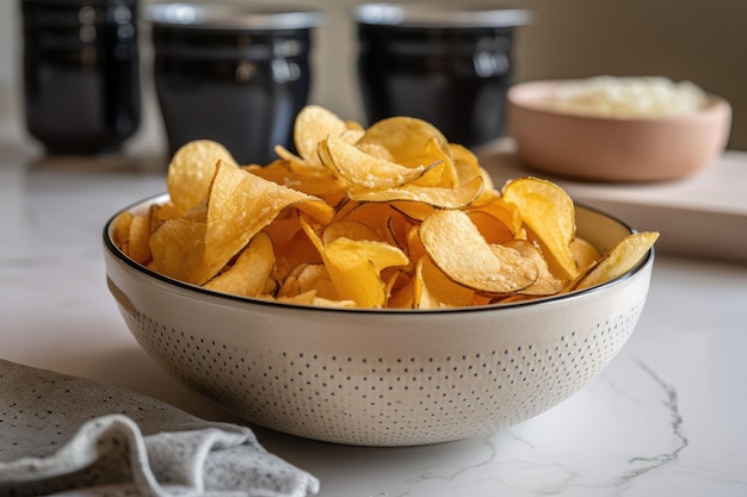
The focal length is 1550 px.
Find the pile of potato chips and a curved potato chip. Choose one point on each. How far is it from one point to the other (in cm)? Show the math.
Pile of potato chips: pixel (366, 225), depth ≈ 68.1 cm
Curved potato chip: pixel (425, 194), depth ≈ 67.0 cm
Difference in the image plane ≈ 2.9 cm
Depth difference = 68.1 - 67.0 = 1.1 cm
Total distance = sqrt(difference in the image plane^2 + depth difference^2) = sqrt(2.9^2 + 1.1^2) = 3.1 cm
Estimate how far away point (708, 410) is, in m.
0.751
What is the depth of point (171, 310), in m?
0.650
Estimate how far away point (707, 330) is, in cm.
87.2
